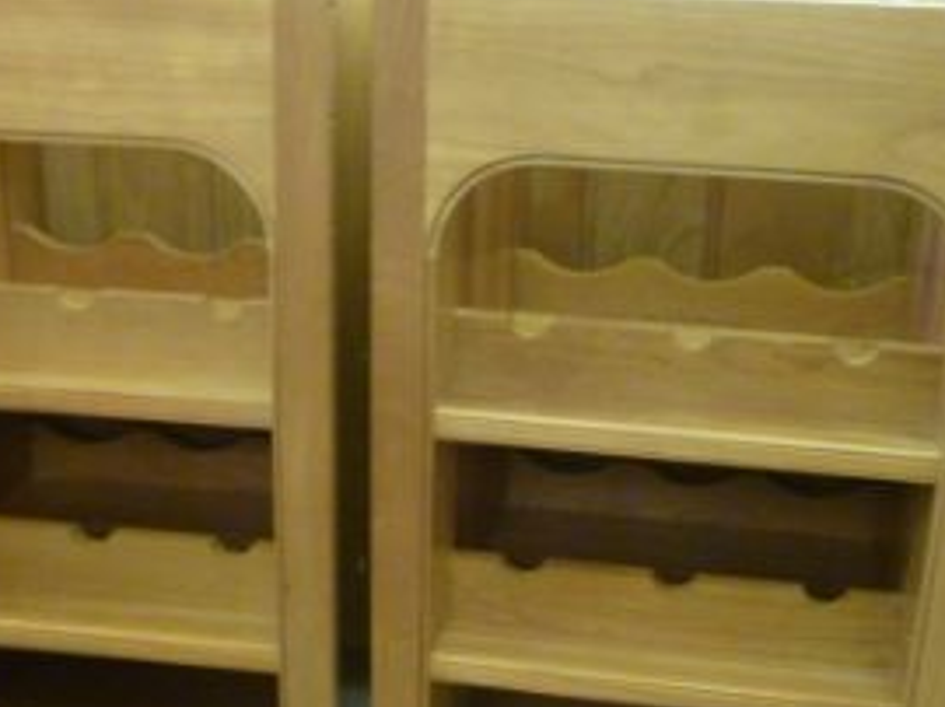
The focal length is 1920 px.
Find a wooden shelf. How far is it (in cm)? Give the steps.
Position in the image: (694, 393)
Edges: (442, 376), (939, 414)
Size in pixels = √((939 - 442)² + (414 - 376)²) = 498 px
Actual size ≈ 36.8 cm
Depth = focal length × actual size / size in pixels = 1920 × 36.8 / 498 = 141.9 cm
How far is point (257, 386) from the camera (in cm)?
145.8
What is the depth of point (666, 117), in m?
1.304
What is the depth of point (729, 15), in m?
1.279
